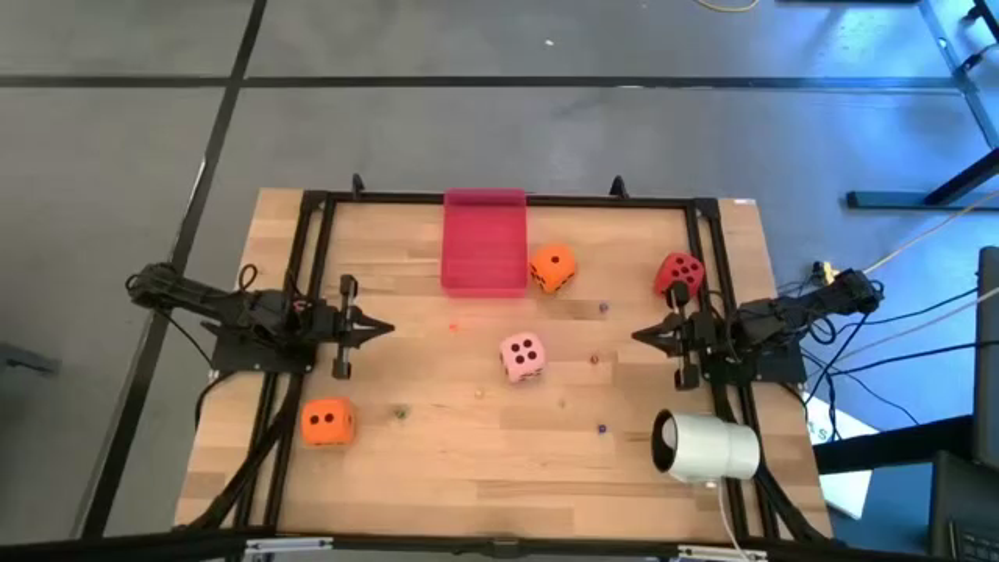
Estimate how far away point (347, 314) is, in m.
0.89
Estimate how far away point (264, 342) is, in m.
0.92
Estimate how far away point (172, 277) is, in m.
0.88
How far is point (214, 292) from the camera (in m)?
0.88
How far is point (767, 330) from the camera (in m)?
0.76
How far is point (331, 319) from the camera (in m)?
0.81
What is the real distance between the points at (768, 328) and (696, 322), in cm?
10.3
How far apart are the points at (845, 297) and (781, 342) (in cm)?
17.0
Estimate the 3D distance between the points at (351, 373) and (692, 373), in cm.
58.7
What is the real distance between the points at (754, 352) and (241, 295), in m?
0.92
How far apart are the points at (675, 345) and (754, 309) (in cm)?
13.6
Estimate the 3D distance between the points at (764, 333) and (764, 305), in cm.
4.7
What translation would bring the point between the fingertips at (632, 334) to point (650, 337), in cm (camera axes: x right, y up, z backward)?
2.6, -0.4, 1.3
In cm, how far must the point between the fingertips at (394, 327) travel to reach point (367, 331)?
4.7
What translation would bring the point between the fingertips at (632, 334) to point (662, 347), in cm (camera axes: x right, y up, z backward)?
5.3, -2.2, -0.3
